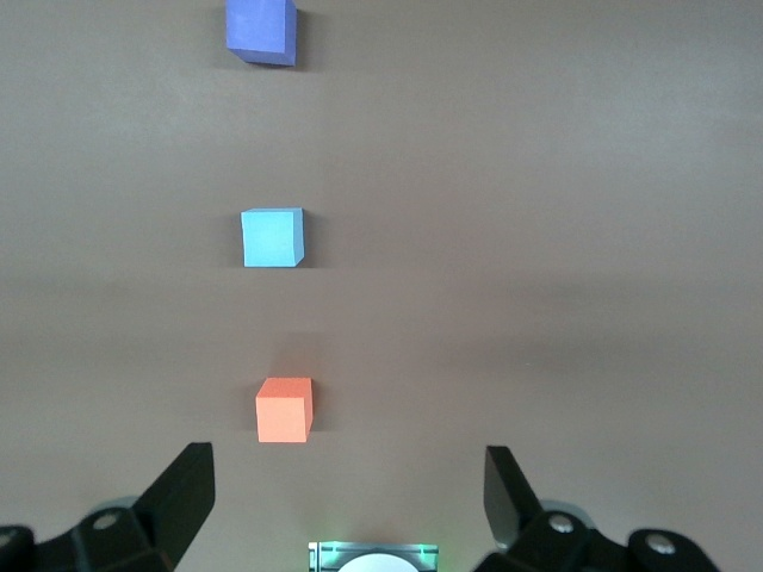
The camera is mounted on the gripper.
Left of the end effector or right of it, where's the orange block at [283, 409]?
With respect to the fingers, the orange block at [283, 409] is located on the left.
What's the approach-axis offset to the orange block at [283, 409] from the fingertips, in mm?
Only counting the approach direction, the orange block at [283, 409] is forward of the fingertip plane by 396 millimetres.
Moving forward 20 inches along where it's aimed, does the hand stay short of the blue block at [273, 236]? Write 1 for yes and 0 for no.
0
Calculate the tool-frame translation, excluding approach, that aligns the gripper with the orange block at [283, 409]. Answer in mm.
The sideways and vertical offset from the gripper's axis to the orange block at [283, 409] is 111 millimetres to the left and 138 millimetres down.
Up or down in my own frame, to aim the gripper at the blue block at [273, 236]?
To aim directly at the blue block at [273, 236], the end effector must shift, in its own frame, up.
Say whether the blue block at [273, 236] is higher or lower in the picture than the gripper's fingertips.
The blue block at [273, 236] is higher in the picture.
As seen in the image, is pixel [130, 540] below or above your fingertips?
Pixel [130, 540] appears below the fingertips in the image.
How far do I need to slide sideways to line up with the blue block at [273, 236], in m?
With respect to the gripper tips, the lateral displacement of the blue block at [273, 236] is 0.11 metres to the left.
